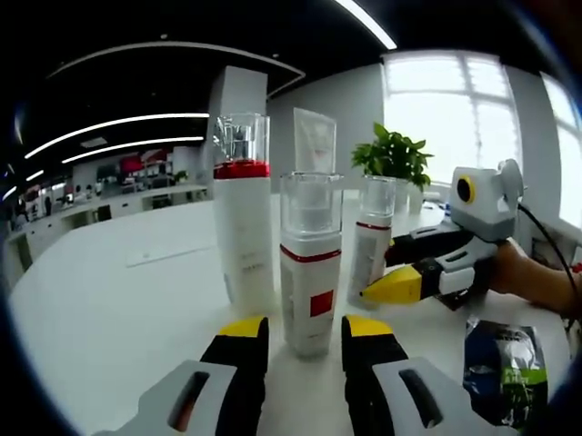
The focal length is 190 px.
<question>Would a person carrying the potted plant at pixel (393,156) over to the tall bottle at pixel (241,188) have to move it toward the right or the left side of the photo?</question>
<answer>Left.</answer>
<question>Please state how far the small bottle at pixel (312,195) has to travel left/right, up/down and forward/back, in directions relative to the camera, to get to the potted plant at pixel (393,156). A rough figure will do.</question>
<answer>Right 385 mm, up 289 mm, forward 611 mm.</answer>
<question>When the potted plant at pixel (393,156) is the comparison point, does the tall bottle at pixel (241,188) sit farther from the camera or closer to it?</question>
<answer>Closer.</answer>
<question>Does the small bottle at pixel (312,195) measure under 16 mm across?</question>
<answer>No.</answer>
